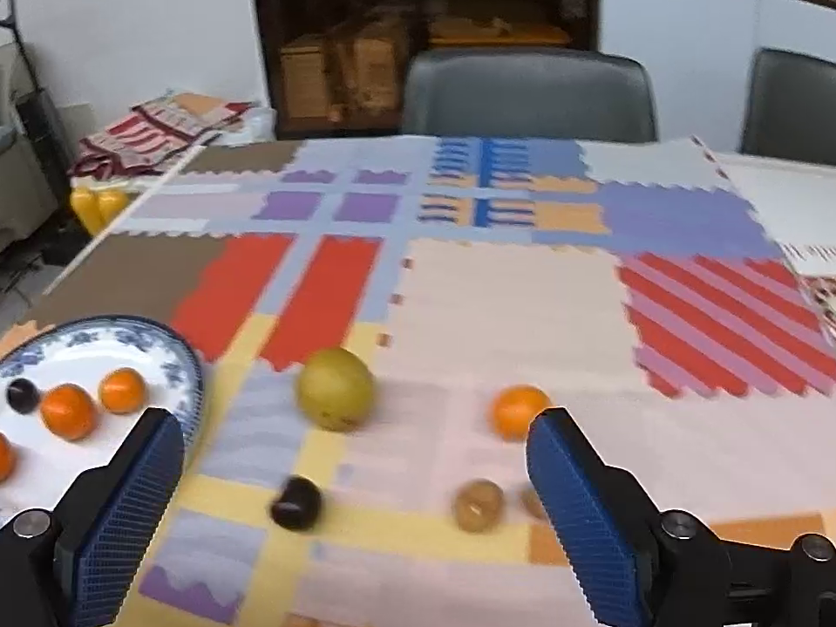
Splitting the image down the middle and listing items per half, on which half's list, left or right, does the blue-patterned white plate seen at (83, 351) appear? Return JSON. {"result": "left"}
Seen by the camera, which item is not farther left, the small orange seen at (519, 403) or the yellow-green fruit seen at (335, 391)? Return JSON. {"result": "the small orange"}
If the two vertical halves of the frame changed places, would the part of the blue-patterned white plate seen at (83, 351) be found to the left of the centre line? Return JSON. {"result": "no"}
